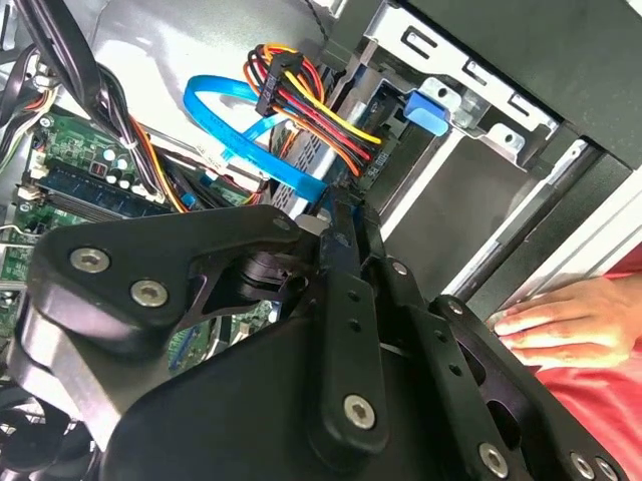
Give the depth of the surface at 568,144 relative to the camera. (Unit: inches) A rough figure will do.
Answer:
6 inches, roughly.
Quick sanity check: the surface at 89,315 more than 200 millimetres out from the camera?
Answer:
Nope
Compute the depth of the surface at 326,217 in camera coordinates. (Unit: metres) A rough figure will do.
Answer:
It's roughly 0.14 metres from the lens.
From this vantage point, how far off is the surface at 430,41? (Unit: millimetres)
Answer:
I'd estimate 127 millimetres.
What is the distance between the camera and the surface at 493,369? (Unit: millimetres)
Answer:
Roughly 104 millimetres.
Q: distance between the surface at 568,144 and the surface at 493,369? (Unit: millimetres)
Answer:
My estimate is 100 millimetres.
